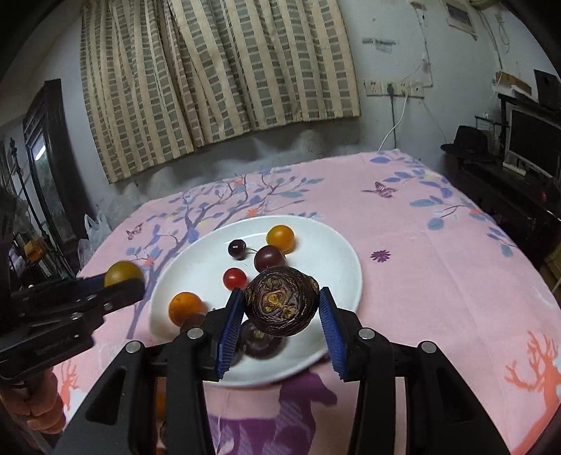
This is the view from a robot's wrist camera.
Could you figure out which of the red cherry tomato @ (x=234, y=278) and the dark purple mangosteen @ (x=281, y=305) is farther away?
red cherry tomato
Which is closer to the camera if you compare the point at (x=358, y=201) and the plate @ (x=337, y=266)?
plate @ (x=337, y=266)
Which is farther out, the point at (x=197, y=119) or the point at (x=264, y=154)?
point at (x=264, y=154)
